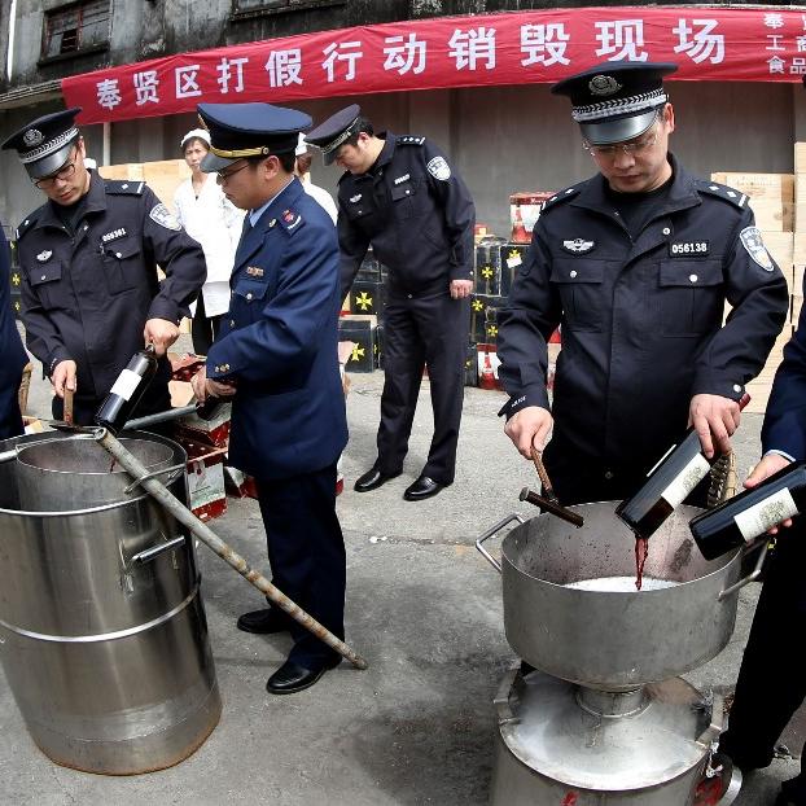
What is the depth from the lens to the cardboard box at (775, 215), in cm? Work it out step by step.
Opposite edges: (754, 216), (793, 216)
True span parallel to the image plane ≈ 28.6 cm
Span in the image = 793 − 754 = 39 px
Focal length ≈ 870 px
Distance from the camera = focal length × true span / span in the image = 870 × 28.6 / 39 = 638.0 cm
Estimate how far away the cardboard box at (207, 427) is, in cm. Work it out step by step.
Opposite edges: (177, 425), (230, 425)
True span parallel to the image plane ≈ 28.4 cm
Span in the image = 230 − 177 = 53 px
Distance from the camera = focal length × true span / span in the image = 870 × 28.4 / 53 = 466.2 cm
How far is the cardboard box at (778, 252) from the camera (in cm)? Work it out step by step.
Opposite edges: (783, 232), (783, 269)
True span parallel to the image plane ≈ 27.0 cm
Span in the image = 269 − 232 = 37 px
Distance from the camera = focal length × true span / span in the image = 870 × 27.0 / 37 = 634.9 cm
